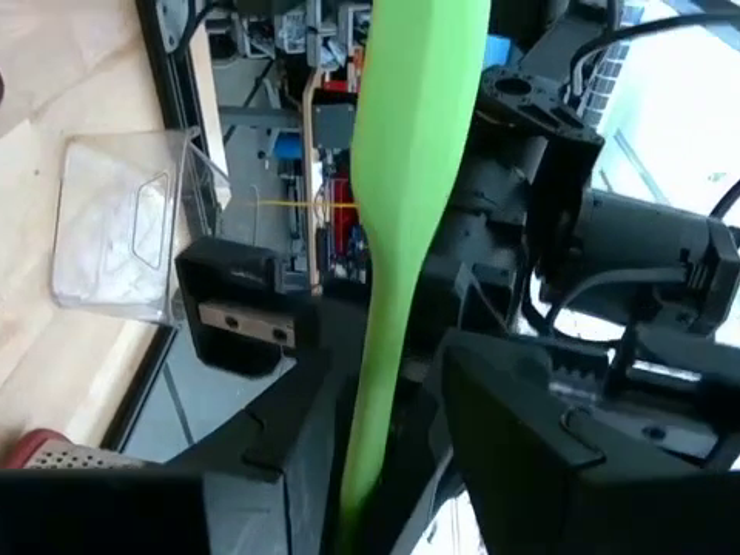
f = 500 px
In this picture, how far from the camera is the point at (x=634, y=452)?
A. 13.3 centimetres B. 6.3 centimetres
B. 6.3 centimetres
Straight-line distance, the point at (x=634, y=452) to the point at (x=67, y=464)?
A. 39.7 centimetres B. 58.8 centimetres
A. 39.7 centimetres
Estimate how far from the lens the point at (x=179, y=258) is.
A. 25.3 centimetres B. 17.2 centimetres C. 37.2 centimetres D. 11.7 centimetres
B. 17.2 centimetres
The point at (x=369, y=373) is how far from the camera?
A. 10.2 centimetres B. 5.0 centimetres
A. 10.2 centimetres
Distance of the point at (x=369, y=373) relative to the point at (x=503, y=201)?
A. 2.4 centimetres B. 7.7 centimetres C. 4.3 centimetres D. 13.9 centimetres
D. 13.9 centimetres
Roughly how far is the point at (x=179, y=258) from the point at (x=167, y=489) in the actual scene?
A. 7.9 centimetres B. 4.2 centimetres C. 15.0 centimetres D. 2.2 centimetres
C. 15.0 centimetres
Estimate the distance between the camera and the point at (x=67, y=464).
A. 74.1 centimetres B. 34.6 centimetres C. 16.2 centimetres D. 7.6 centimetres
B. 34.6 centimetres
